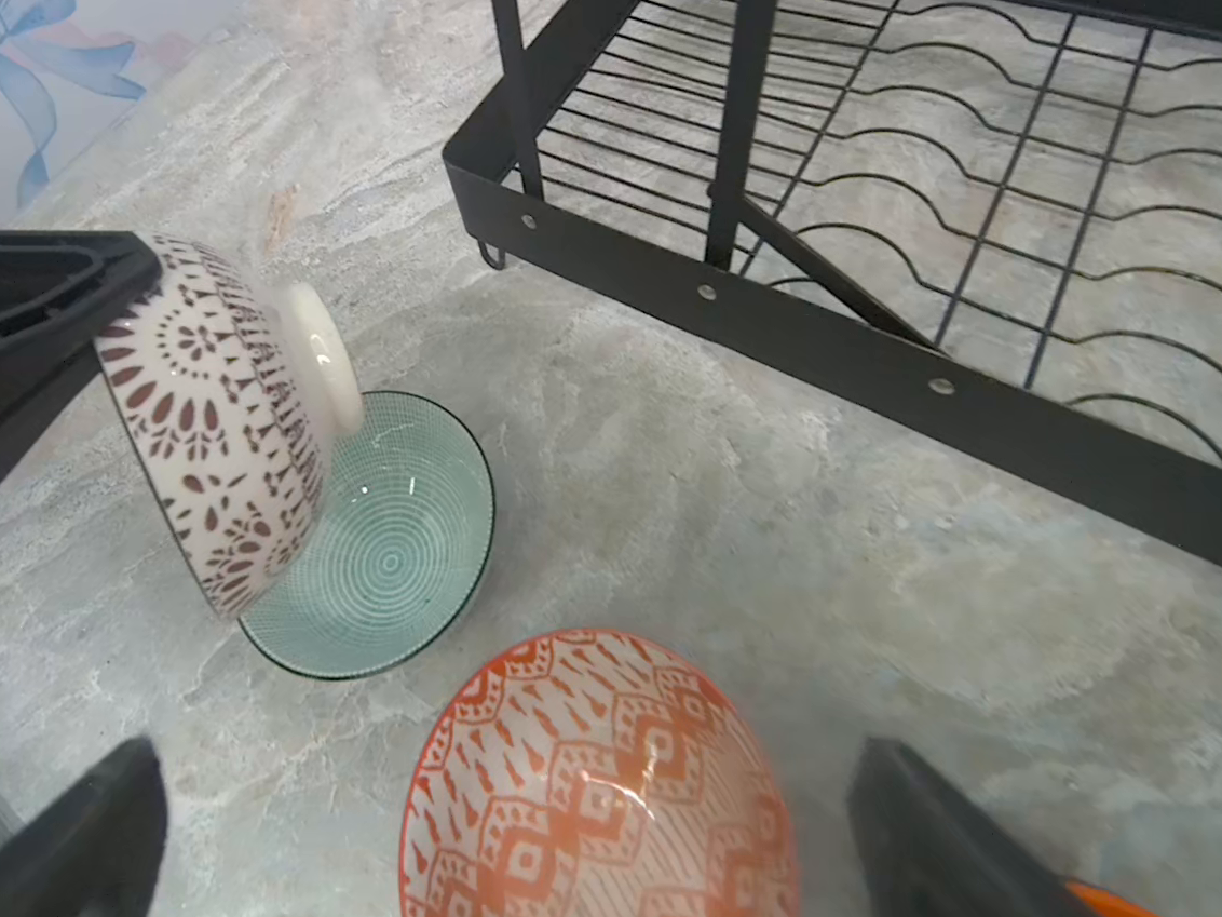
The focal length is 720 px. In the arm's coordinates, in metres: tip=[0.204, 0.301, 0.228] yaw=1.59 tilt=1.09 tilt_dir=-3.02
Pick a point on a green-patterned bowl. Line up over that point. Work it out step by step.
Green-patterned bowl: pixel (381, 578)
Going straight down, the gripper lands at: (607, 856)
Error right in the picture ≈ -0.093 m
Error up in the picture ≈ 0.101 m
Picture right, in the arm's axes = (cos(yaw), sin(yaw)) = (cos(1.59), sin(1.59)) = (-0.019, 1.000)
Picture up, in the arm's axes = (-sin(yaw), cos(yaw)) = (-1.000, -0.019)
Move = error right × picture right + error up × picture up = -0.093 × (-0.019, 1.000) + 0.101 × (-1.000, -0.019) = (-0.099, -0.095) m
Target = tip + move = (0.204, 0.301) + (-0.099, -0.095) = (0.105, 0.206) m
Length of the move = √((-0.099)² + (-0.095)²) = 0.137 m
Lined up to begin with (within 0.02 m)? 0.137 ≥ 0.02, so no
